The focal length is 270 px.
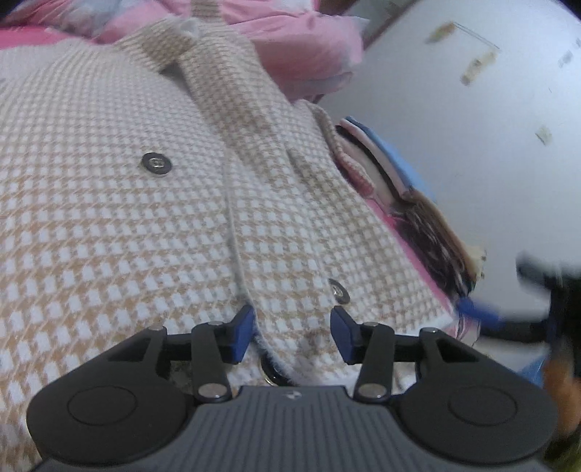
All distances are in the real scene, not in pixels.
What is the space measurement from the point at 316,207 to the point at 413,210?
0.39 m

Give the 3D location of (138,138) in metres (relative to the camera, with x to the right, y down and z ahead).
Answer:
(-0.136, -0.095, 0.194)

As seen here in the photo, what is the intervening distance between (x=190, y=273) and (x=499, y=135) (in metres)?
1.65

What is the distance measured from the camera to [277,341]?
0.15m

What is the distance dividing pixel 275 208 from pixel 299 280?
6.8 cm

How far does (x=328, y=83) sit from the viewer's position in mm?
665

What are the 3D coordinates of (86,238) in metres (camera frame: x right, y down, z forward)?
(-0.113, -0.005, 0.115)

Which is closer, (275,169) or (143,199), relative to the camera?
(143,199)

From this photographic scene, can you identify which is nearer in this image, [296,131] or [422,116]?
[296,131]

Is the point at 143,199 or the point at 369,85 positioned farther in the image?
the point at 369,85

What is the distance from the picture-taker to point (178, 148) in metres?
0.22

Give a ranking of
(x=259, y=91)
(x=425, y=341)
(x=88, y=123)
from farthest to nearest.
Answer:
(x=259, y=91) > (x=88, y=123) > (x=425, y=341)

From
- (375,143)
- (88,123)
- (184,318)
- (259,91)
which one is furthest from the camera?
(375,143)

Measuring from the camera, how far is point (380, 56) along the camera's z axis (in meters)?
1.58

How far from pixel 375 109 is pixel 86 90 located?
180.7 centimetres

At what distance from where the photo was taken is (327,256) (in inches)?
9.68

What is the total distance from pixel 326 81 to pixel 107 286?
74.3cm

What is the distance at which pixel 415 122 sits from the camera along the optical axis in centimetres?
143.2

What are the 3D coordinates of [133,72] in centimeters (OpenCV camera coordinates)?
(-22.2, -24.1, 26.5)

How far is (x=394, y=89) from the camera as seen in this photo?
1.52 metres

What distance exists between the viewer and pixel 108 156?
160mm

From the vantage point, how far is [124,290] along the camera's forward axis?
0.12 m

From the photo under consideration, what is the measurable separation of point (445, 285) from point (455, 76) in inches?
60.46
